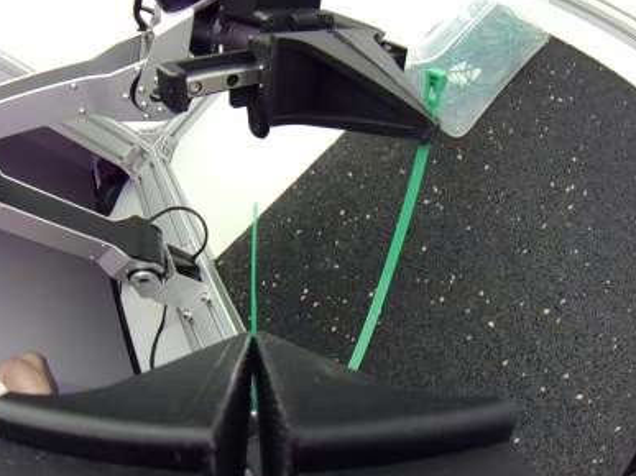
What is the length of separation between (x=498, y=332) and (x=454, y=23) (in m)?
0.280

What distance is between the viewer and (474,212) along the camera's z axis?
0.382 m

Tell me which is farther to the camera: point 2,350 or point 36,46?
point 2,350

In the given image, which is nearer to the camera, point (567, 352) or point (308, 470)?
point (308, 470)

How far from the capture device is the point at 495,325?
332 mm

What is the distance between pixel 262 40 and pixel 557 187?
1.114 feet

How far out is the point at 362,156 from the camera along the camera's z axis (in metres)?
0.479

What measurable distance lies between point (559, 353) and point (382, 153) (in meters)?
0.315

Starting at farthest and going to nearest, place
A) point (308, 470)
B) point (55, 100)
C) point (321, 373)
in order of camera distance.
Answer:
point (55, 100) → point (321, 373) → point (308, 470)

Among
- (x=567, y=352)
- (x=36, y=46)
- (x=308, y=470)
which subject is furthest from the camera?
(x=36, y=46)

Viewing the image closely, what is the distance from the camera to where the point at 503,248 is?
13.90 inches

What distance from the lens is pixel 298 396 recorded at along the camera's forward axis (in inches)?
2.22

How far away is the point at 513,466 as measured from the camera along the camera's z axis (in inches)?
1.44

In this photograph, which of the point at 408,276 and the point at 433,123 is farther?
the point at 408,276

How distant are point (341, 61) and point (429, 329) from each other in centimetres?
29.1

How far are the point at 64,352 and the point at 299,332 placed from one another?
4.382 ft

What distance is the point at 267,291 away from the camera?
0.480m

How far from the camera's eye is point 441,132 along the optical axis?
0.434m

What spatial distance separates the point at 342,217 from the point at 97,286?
5.365 feet

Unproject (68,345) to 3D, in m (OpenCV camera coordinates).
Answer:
(-1.033, 0.461, 1.267)

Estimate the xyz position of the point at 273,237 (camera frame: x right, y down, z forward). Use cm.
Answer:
(-6.0, -0.1, 50.6)

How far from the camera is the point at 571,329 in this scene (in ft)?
0.956

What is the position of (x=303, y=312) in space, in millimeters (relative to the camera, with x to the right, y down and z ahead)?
(-17, 90, 443)
